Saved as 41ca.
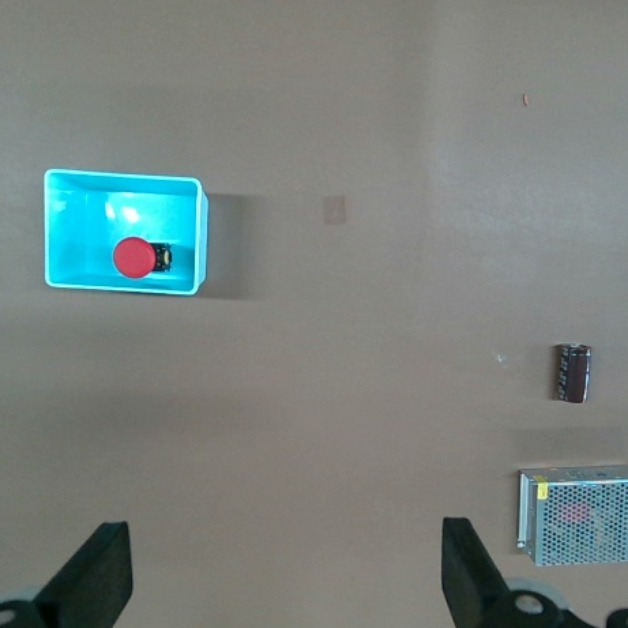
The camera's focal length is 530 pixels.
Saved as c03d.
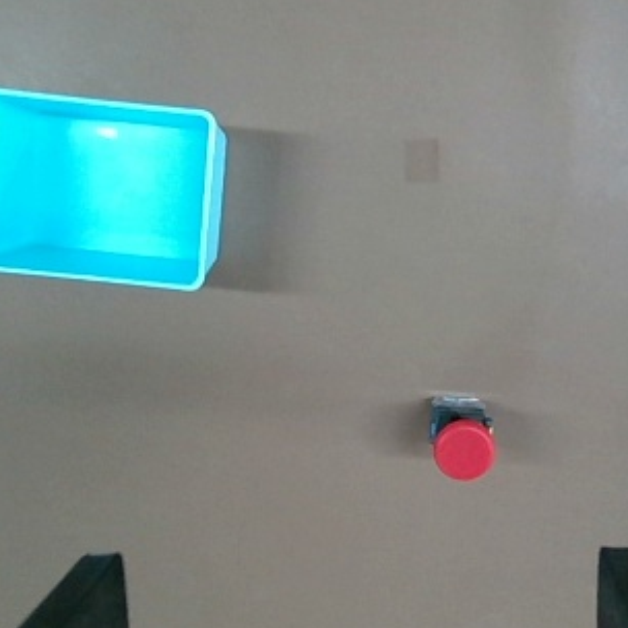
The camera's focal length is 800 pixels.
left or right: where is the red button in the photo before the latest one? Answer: Left
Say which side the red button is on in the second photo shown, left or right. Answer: Right
